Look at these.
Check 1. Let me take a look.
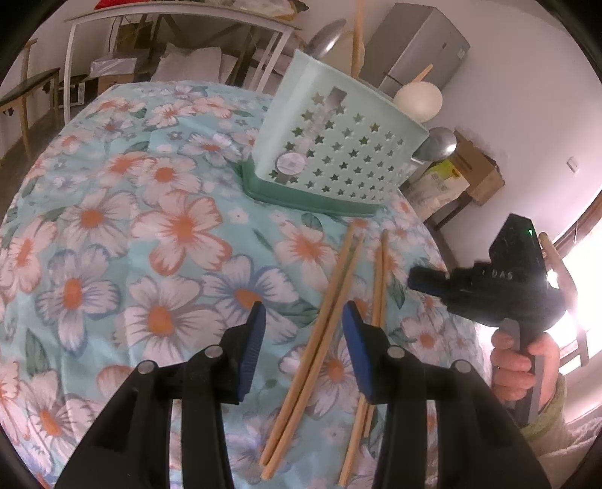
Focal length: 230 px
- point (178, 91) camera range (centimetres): 26
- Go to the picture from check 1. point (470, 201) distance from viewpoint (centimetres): 136
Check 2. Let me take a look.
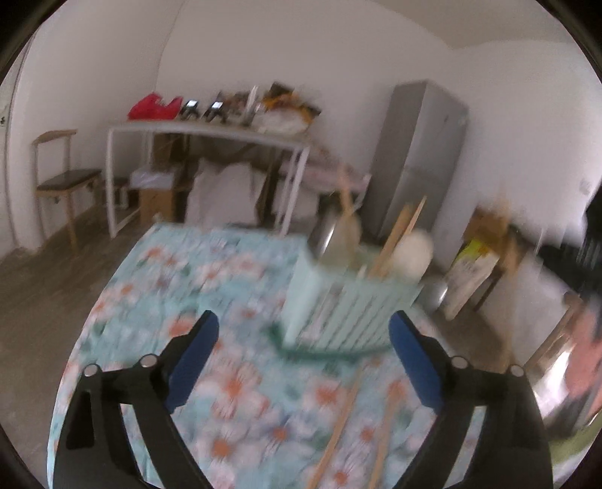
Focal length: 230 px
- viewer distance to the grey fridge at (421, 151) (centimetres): 170
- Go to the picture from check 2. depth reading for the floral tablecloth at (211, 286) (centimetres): 33
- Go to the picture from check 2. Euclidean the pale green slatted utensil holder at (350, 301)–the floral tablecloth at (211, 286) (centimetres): 21
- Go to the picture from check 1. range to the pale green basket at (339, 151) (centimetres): 19
